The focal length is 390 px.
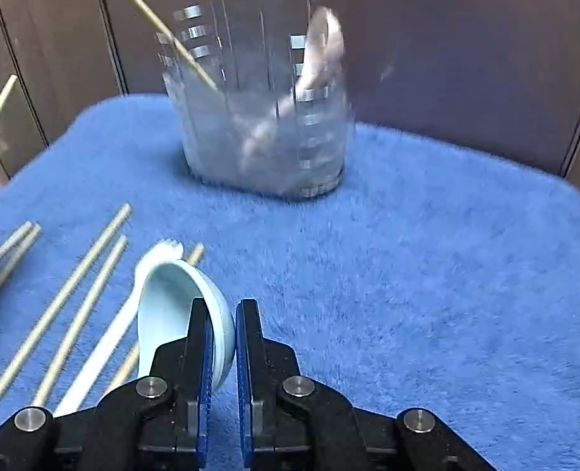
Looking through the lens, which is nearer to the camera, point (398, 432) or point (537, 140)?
point (398, 432)

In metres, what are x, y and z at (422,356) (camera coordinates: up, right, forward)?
(-0.073, 0.082, 0.220)

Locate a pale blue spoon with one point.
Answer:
[180, 304]

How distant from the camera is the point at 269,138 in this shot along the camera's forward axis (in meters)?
0.272

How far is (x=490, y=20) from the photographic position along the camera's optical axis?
270 millimetres

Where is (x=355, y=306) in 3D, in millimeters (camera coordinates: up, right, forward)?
(-45, 43, 245)

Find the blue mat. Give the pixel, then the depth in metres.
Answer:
[436, 260], 0.268 metres

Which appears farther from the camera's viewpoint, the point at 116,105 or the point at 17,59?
the point at 17,59

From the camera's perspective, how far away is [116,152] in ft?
1.205

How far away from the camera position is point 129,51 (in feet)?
1.386

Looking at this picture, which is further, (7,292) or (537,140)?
(537,140)

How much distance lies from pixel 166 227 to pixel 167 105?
205 mm

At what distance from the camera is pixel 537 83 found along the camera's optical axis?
0.291 meters

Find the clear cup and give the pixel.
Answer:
(265,121)

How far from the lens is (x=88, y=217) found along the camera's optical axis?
30.3 centimetres

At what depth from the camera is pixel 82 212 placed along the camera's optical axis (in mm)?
306

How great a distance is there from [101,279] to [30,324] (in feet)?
0.212

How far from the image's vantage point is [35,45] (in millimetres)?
457

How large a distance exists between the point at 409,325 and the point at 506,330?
0.071 meters

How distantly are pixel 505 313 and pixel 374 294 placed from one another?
96mm
